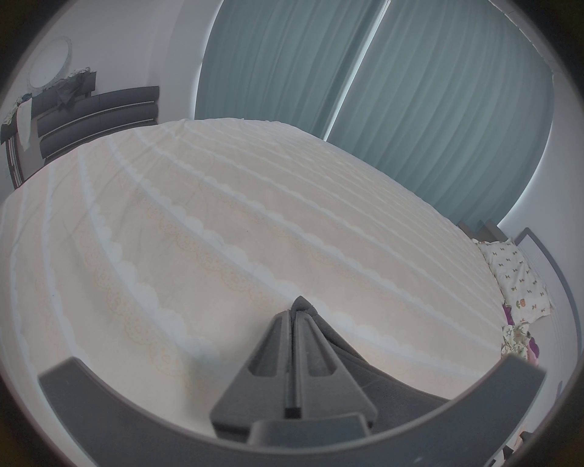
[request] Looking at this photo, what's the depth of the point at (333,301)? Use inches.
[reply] Relative to the camera, the point at (333,301) sits at a depth of 5.4 in.
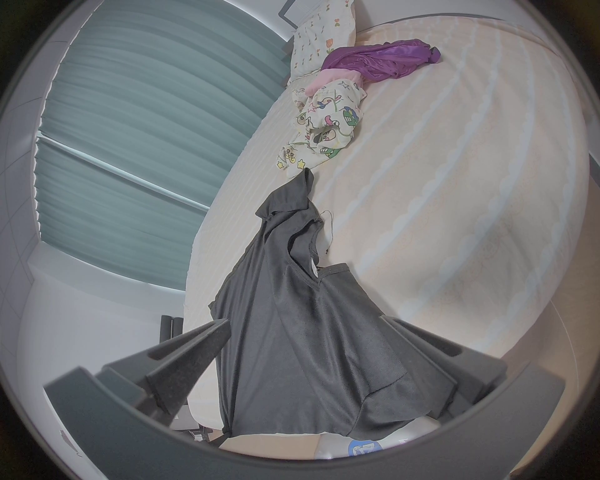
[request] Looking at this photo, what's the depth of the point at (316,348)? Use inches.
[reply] Relative to the camera, the point at (316,348) sits at a depth of 7.3 in.
